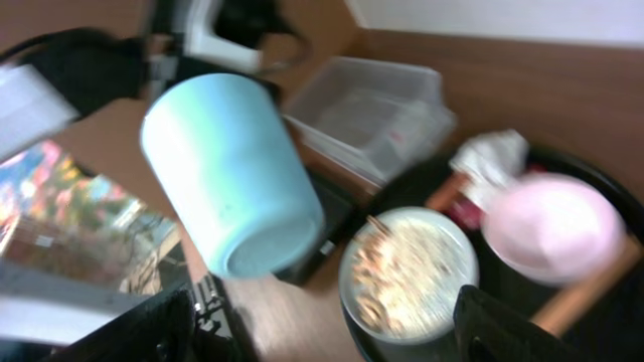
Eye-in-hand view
Input: Say whether the round black tray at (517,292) is left of the gripper.
Options: Yes | No
Output: No
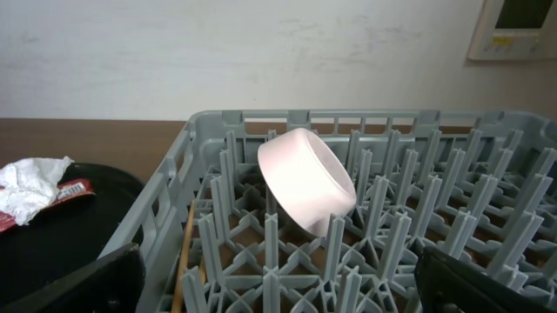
Input: Say whether the white napkin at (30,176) is left of the gripper.
Options: No | Yes
Output: Yes
